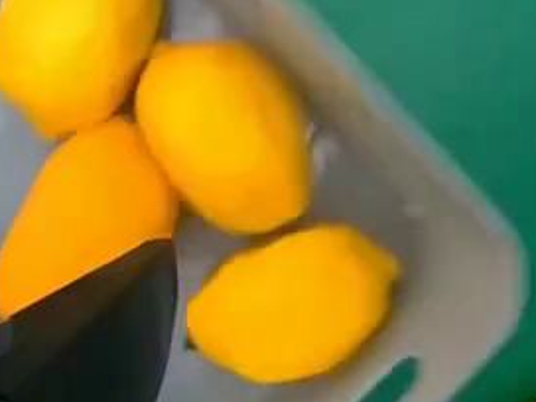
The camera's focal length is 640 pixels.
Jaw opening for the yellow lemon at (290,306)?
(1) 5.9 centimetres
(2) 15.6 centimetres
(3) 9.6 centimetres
1
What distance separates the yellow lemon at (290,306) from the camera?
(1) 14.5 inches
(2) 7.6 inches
2
